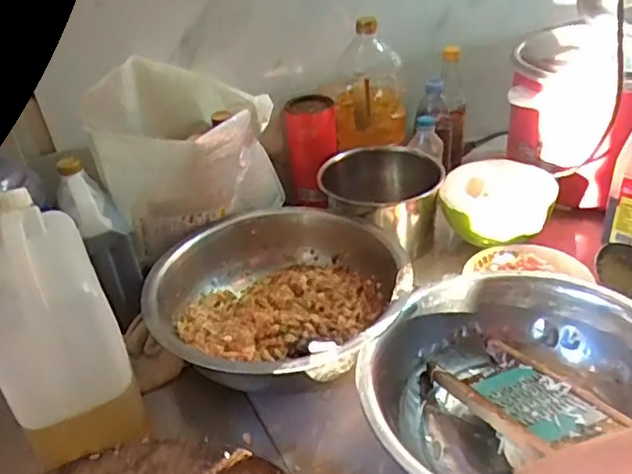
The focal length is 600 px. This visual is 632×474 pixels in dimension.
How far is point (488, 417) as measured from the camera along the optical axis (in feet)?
2.031

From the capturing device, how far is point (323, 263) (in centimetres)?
94.4

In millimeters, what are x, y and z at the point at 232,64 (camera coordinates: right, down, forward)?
(-142, -292, 1015)

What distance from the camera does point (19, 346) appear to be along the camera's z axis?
55.2cm

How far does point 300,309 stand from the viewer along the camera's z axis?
81.4 cm

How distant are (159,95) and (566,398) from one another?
708 millimetres

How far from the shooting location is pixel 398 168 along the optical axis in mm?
1027

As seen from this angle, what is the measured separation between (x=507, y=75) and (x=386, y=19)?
27.0 cm

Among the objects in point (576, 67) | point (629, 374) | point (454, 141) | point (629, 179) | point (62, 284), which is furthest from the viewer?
point (454, 141)

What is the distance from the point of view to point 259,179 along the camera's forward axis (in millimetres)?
978

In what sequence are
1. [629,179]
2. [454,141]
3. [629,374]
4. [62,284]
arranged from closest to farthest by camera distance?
[62,284] < [629,374] < [629,179] < [454,141]

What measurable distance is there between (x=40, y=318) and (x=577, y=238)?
85.0cm

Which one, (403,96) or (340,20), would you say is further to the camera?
(340,20)

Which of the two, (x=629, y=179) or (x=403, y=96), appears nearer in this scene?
(x=629, y=179)

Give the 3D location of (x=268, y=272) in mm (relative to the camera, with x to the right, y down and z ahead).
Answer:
(-75, 56, 948)

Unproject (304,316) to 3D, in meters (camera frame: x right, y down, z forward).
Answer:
(-0.015, 0.107, 0.802)

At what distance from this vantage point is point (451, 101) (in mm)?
1153

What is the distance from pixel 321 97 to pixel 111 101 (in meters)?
0.368

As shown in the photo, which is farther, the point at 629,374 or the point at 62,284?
the point at 629,374

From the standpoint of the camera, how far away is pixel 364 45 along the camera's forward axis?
0.988 m

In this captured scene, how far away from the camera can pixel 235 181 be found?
91.5 centimetres

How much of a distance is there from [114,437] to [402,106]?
2.460 ft

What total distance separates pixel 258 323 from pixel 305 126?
39.8 centimetres
